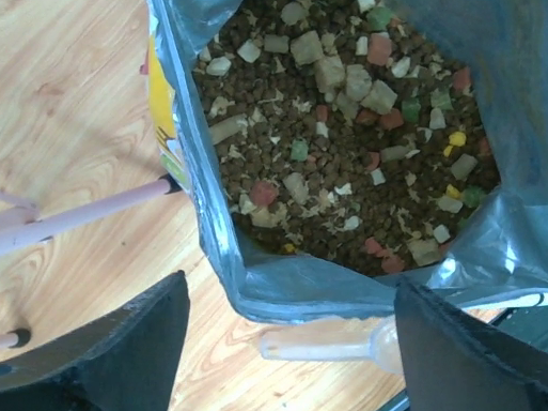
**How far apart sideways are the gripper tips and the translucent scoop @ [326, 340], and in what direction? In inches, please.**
1.3 in right

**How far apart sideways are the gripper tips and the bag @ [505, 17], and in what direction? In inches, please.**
4.0 in right

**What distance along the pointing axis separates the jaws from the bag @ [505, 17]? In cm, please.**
13.4 cm

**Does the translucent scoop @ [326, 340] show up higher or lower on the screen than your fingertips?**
lower

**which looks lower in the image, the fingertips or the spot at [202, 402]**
the spot at [202, 402]

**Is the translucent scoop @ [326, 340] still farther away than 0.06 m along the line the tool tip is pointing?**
yes

